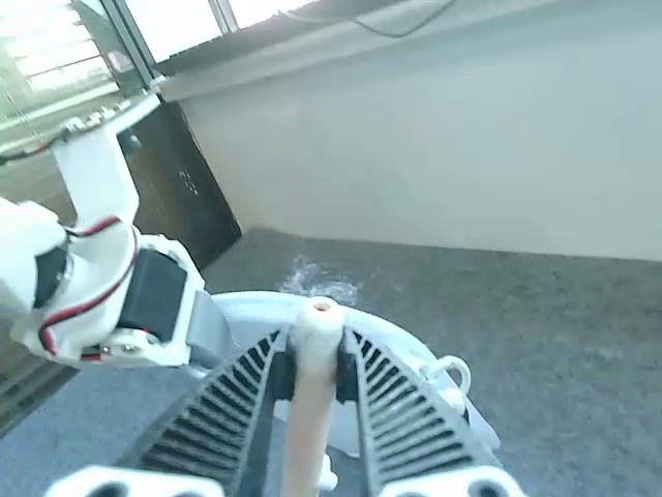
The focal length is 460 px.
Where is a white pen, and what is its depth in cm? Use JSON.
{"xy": [312, 357], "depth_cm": 12.4}
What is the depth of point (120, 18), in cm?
55.0
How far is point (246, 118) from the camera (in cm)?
57.4
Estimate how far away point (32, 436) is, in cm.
54.6
